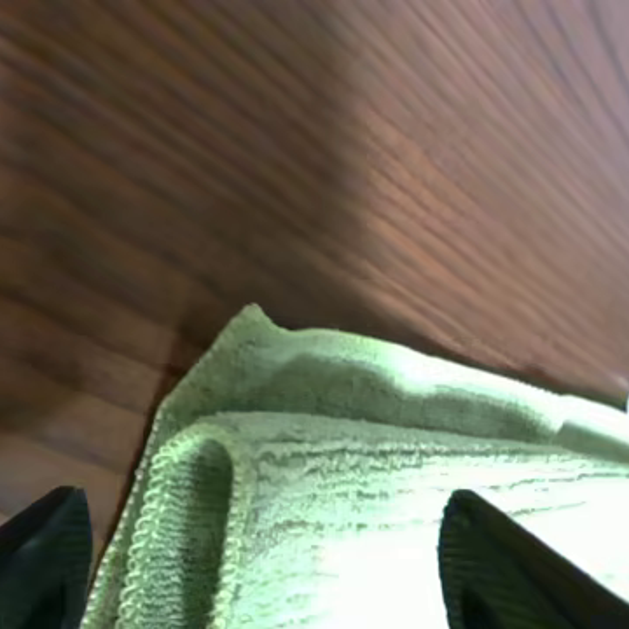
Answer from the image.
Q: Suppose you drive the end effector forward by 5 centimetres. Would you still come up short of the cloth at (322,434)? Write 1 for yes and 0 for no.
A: 0
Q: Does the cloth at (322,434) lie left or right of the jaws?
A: right
